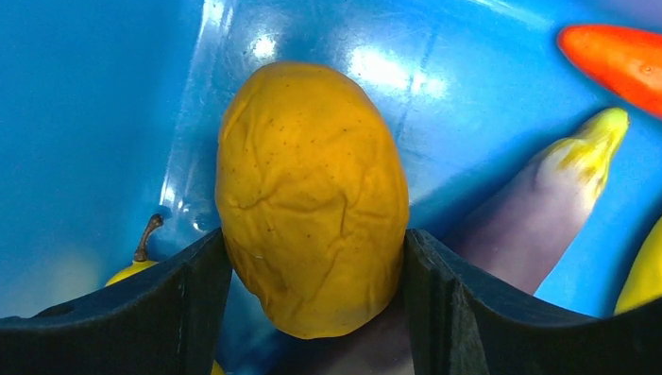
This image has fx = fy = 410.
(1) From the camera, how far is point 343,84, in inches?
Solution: 4.7
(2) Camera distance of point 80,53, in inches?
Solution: 4.1
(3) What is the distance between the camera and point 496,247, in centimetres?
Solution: 14.5
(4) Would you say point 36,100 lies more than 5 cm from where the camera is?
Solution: Yep.
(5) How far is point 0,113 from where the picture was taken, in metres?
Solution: 0.086
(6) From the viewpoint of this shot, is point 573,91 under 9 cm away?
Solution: Nope.
